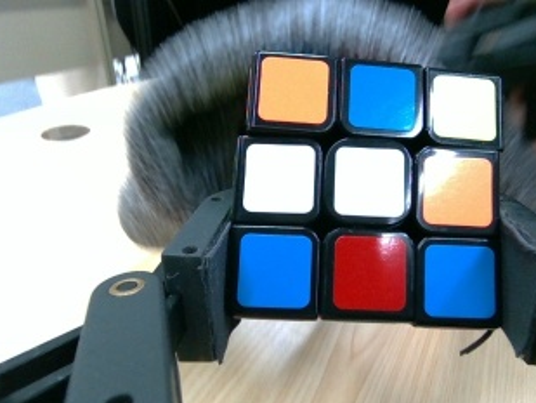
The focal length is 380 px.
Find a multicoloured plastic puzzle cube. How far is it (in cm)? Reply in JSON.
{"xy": [365, 231], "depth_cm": 8.5}
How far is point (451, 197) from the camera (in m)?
0.09
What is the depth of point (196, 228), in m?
0.08
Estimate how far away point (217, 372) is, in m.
0.20
